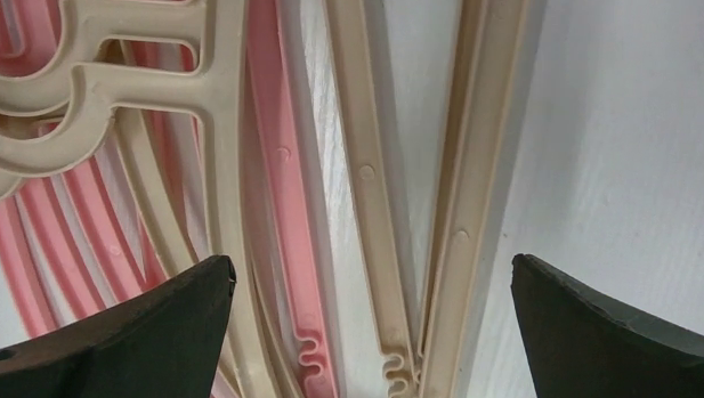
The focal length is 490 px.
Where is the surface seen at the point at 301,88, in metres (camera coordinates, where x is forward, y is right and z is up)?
(0.205, -0.020, 0.045)

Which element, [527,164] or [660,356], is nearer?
[660,356]

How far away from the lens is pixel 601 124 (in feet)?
0.604

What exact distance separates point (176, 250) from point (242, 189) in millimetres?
52

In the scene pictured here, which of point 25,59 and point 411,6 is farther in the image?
point 25,59

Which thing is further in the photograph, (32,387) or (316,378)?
(316,378)

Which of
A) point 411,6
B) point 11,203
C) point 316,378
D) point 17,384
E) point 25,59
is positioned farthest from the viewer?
point 11,203

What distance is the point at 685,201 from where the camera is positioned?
0.606 feet

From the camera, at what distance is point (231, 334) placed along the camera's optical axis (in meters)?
0.221

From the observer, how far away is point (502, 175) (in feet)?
0.654

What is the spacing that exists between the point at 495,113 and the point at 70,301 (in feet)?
0.742

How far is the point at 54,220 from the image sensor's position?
0.798ft

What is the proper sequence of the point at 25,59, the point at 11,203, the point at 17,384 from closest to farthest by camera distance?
the point at 17,384 → the point at 25,59 → the point at 11,203

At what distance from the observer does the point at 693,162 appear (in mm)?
180

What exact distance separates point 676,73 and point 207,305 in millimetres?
176

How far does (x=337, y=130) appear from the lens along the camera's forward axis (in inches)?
8.26

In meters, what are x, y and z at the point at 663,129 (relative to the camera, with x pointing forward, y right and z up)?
(0.179, 0.117, 0.026)

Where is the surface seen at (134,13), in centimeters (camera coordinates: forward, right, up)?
(19.2, -8.3, 7.1)

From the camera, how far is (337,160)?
0.703ft

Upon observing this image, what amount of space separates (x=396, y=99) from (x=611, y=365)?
0.137 meters

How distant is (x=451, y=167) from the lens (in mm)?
190

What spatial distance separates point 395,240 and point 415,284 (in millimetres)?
24

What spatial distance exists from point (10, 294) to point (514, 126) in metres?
0.291
